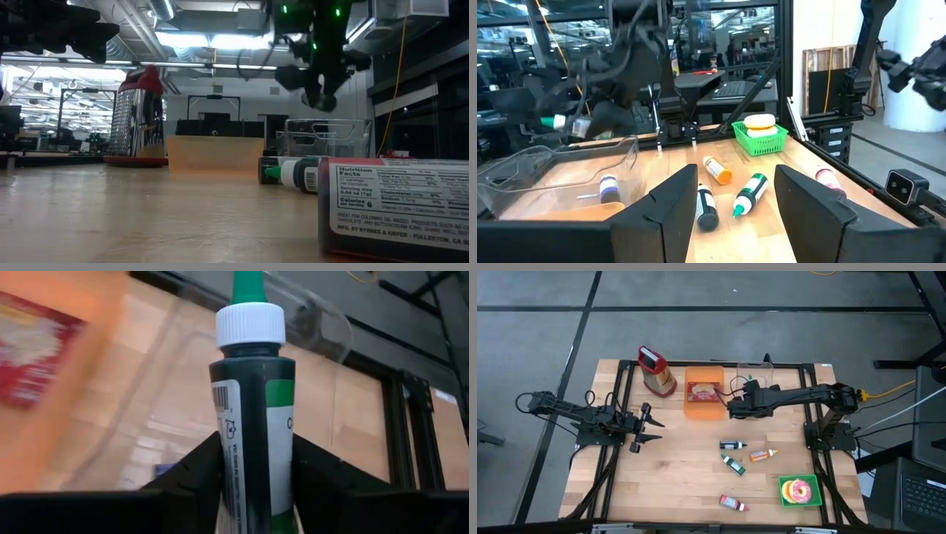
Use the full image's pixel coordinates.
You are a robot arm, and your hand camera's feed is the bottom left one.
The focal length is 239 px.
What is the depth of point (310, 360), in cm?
35.1
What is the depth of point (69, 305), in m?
0.26
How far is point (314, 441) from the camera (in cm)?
30.2
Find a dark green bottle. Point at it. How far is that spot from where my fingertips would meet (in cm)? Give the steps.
Where the fingertips would meet: pixel (256, 441), depth: about 10.9 cm
Dark green bottle: pixel (252, 402), depth: about 7.6 cm
Forward = object depth - fingertip depth = 7.6 - 10.9 = -3.3 cm
Right of the fingertips: about -0.4 cm
Down from the fingertips: about -1.8 cm
Distance = sqrt(forward^2 + right^2 + down^2) = sqrt((-3.3)^2 + (-0.4)^2 + (-1.8)^2) = 3.8 cm
